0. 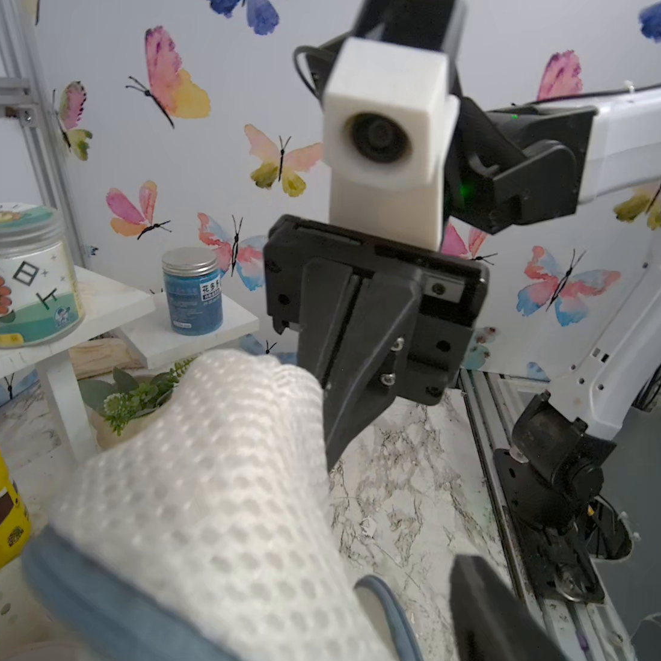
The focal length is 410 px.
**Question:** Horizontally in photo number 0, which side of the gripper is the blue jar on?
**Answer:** left

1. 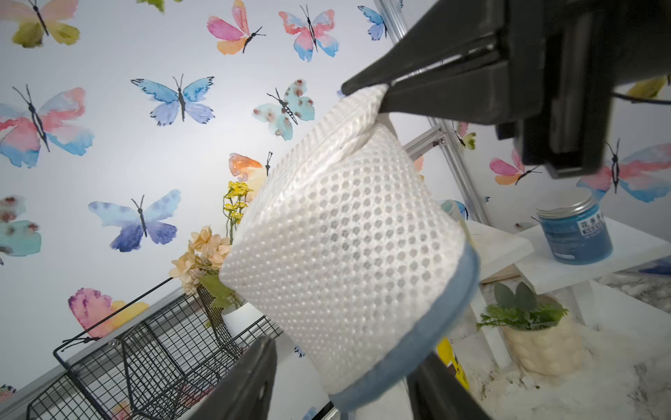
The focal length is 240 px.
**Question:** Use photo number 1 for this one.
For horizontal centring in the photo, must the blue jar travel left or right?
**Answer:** left

